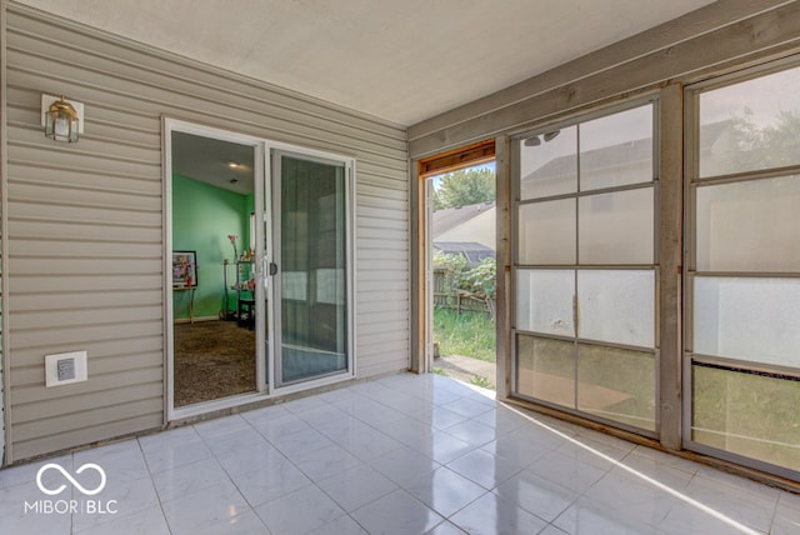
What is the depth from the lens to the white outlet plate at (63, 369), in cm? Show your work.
Edges: (44, 369), (88, 369)
True size across the line of sight ≈ 25.9 cm
Size in pixels = 88 − 44 = 44 px
Focal length ≈ 380 px
Distance from the camera = focal length × true size / size in pixels = 380 × 25.9 / 44 = 223.7 cm
